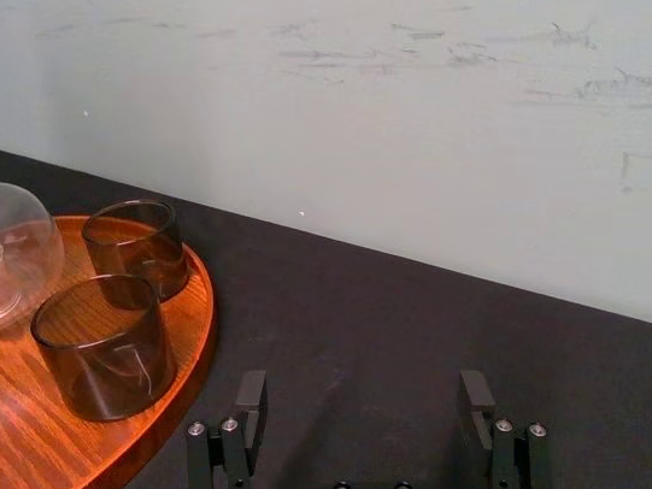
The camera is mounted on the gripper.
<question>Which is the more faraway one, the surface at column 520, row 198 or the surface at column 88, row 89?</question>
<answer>The surface at column 88, row 89.</answer>
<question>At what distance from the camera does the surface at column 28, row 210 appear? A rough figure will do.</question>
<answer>About 36 cm.</answer>
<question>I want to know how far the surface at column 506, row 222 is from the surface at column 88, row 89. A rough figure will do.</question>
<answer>About 47 cm.</answer>
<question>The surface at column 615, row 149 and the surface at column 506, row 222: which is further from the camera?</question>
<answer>The surface at column 506, row 222.</answer>
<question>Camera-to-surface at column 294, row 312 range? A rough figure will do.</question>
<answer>About 36 cm.</answer>
